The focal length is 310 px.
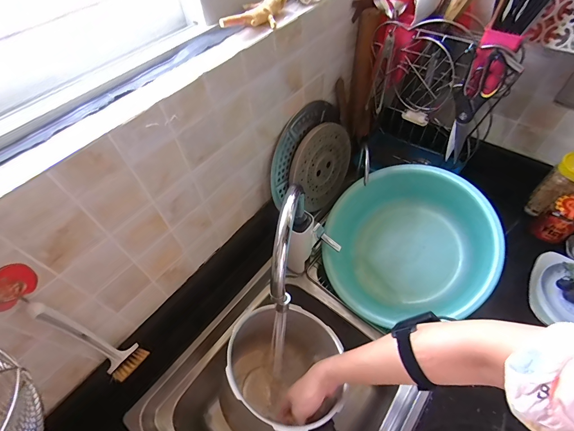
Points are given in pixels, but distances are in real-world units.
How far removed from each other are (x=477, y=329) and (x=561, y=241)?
556 millimetres

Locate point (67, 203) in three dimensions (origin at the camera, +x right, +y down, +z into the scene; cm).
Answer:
(-25.7, -1.4, 35.9)

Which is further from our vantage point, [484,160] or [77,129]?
[484,160]

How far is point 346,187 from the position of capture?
0.88 meters

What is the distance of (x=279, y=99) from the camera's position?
1.927ft

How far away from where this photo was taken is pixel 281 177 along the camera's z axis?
67.8cm

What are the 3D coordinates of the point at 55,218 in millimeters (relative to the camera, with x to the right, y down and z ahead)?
(-269, 3, 356)

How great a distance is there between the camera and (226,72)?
0.45m

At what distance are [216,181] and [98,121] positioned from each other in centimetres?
21.9

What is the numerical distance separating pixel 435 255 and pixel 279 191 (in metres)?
0.43

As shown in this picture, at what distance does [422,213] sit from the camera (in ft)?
2.53

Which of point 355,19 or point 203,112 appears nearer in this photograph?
point 203,112

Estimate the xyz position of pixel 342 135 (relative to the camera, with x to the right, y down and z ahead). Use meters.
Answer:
(0.139, -0.200, 0.766)

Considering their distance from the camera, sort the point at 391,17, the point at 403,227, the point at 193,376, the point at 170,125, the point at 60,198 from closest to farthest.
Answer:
the point at 60,198, the point at 170,125, the point at 391,17, the point at 193,376, the point at 403,227

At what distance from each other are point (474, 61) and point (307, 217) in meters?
0.42

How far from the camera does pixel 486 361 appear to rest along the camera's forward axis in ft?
1.10

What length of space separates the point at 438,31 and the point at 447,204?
366 millimetres

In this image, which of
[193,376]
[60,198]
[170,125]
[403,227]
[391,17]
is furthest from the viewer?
[403,227]

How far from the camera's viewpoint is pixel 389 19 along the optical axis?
23.95 inches

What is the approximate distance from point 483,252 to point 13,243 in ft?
2.64

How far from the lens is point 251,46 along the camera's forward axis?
46.4 cm

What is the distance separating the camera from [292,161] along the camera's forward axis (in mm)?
688

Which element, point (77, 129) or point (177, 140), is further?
point (177, 140)
